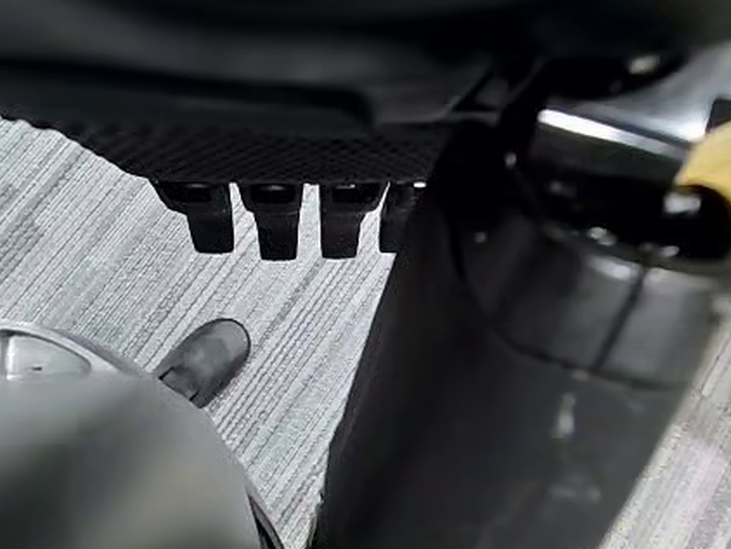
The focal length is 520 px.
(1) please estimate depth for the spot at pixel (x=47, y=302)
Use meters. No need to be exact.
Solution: 0.55m
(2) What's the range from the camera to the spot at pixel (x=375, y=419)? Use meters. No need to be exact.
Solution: 0.06m
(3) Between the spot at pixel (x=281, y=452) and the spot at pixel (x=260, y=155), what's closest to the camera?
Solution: The spot at pixel (x=260, y=155)
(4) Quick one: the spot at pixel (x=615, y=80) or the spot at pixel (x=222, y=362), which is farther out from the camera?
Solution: The spot at pixel (x=222, y=362)
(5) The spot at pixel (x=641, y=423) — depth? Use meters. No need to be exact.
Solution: 0.05m
